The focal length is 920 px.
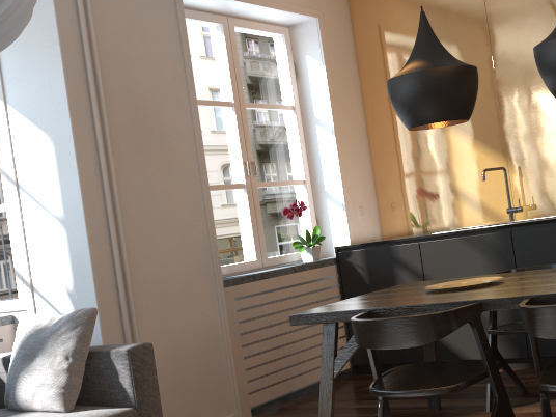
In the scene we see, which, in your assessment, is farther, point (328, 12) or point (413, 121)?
point (328, 12)

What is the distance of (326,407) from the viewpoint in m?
3.88

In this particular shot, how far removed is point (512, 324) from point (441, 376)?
1.33m

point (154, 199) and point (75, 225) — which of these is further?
point (154, 199)

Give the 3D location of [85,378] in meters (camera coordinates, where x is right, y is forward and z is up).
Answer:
(-0.83, 4.00, -0.73)

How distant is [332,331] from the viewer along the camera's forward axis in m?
3.89

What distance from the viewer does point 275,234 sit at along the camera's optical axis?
172ft

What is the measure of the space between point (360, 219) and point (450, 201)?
0.66m

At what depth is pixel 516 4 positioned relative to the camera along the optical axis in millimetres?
6093

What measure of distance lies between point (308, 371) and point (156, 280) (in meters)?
1.49

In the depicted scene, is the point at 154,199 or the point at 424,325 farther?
the point at 154,199

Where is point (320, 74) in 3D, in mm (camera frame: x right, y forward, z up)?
(298, 6476, 945)

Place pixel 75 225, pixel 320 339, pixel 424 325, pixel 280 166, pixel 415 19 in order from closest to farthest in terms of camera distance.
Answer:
pixel 424 325, pixel 75 225, pixel 320 339, pixel 415 19, pixel 280 166

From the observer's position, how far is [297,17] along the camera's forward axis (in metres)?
6.34

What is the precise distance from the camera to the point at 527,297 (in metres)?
3.30

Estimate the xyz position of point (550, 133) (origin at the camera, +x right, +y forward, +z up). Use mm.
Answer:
(1808, 6007, 500)

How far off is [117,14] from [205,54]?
4794 cm

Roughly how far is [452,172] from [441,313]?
330 cm

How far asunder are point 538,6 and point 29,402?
409 cm

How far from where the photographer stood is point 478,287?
12.8 feet

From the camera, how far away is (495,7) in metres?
6.18

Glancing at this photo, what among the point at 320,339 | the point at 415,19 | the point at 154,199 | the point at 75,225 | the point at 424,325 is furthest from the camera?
the point at 415,19

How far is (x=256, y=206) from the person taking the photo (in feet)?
19.7
